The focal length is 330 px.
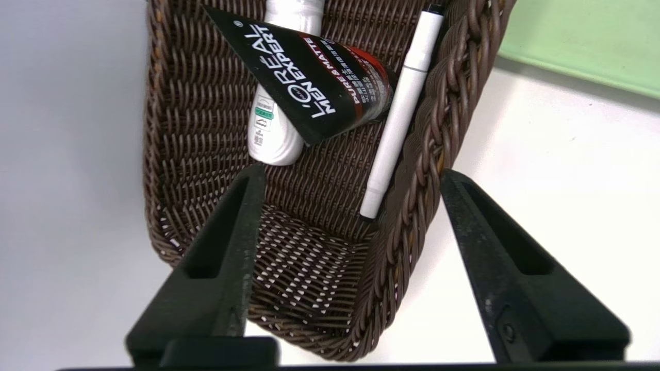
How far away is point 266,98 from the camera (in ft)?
0.79

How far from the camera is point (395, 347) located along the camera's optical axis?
0.30 meters

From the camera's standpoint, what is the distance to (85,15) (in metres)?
0.18

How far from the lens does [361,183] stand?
0.27m

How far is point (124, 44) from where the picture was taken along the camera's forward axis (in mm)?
207

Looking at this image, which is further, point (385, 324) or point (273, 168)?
point (273, 168)

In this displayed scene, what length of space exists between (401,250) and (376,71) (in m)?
0.11

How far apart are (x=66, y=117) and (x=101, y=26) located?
0.06 metres

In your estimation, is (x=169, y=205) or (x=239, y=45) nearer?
(x=239, y=45)

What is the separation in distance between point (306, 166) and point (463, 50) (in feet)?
0.57

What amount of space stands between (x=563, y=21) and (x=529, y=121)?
0.06m

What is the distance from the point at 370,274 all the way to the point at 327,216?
0.10m

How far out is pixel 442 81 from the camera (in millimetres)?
140

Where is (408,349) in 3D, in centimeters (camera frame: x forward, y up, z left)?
(29.8, -14.6, -7.1)

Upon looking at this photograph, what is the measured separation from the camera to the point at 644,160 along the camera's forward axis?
18.9cm

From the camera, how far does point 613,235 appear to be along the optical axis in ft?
0.67

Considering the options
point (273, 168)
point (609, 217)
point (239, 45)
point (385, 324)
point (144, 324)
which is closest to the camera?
point (144, 324)

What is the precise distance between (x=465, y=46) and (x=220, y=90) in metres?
0.18

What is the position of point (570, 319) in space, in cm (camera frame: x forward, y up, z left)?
(6.8, -2.7, -5.0)

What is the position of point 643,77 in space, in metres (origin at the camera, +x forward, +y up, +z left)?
(0.180, 0.060, -0.172)

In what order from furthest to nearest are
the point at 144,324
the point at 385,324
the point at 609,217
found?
the point at 609,217, the point at 385,324, the point at 144,324

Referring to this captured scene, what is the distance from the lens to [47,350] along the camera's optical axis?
249mm

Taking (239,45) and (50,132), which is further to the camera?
(50,132)
